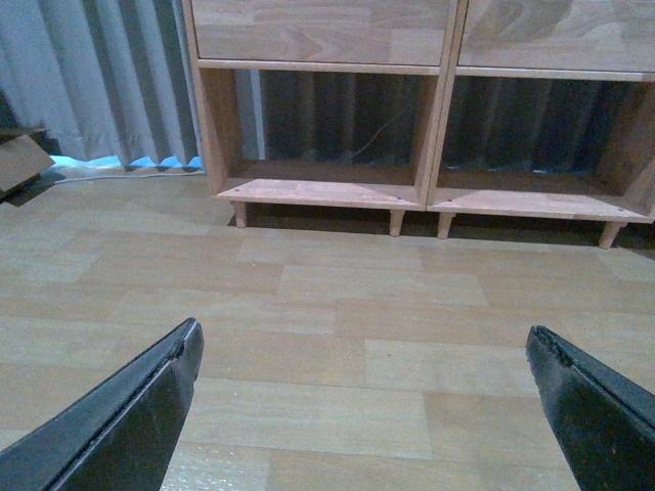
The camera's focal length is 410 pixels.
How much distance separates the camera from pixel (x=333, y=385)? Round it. Close to 73 cm.
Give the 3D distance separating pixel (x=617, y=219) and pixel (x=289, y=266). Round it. About 90 cm apart.
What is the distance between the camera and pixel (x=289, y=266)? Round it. Roughly 104 cm from the viewpoint.
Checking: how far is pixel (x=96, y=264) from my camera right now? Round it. Pixel (x=96, y=264) sits about 102 cm away.
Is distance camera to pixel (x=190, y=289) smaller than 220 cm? yes
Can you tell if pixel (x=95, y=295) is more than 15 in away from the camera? yes
